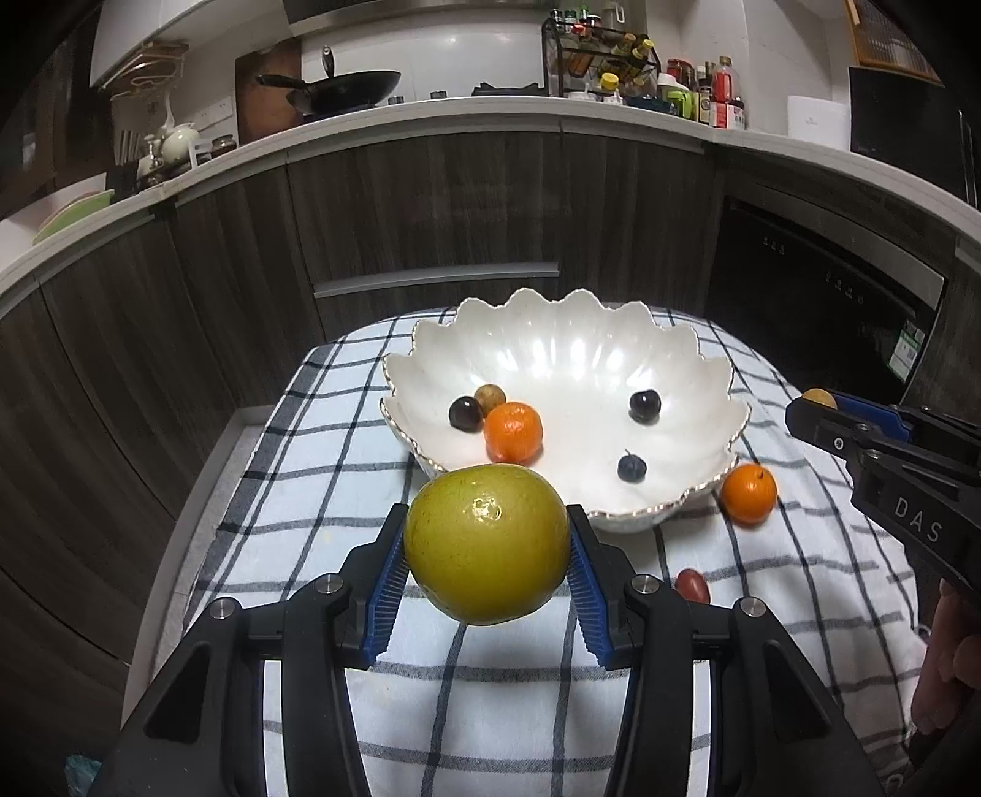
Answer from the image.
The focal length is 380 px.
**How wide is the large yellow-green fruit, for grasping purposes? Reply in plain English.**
I'd estimate 43 mm.

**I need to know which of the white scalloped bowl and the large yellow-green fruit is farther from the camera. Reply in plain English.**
The farther one is the white scalloped bowl.

